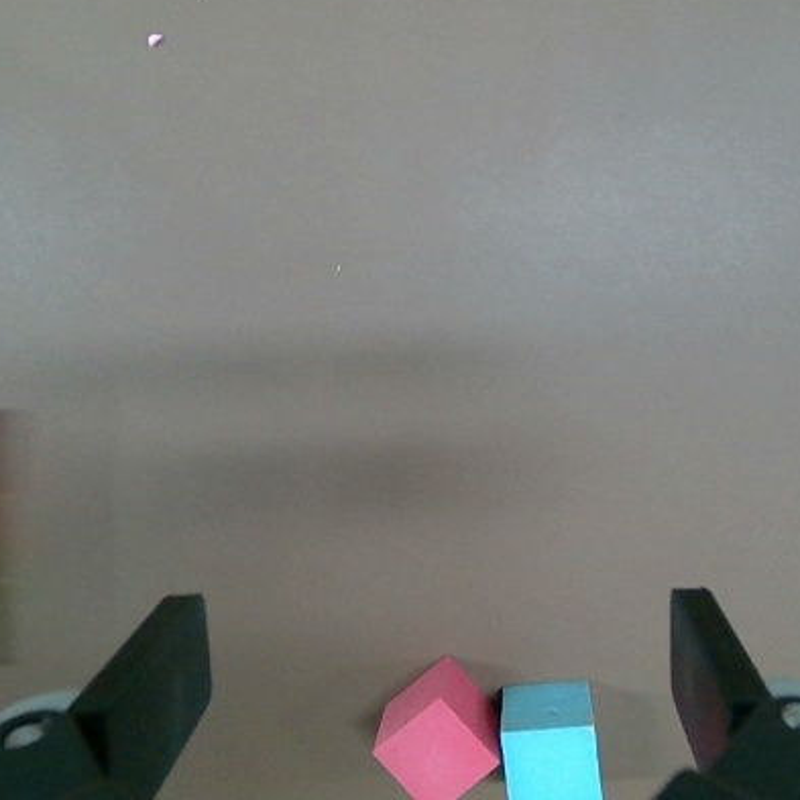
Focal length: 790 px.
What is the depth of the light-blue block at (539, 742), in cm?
50.7
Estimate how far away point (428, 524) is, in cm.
55.4
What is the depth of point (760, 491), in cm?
54.5
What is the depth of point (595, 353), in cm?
54.3
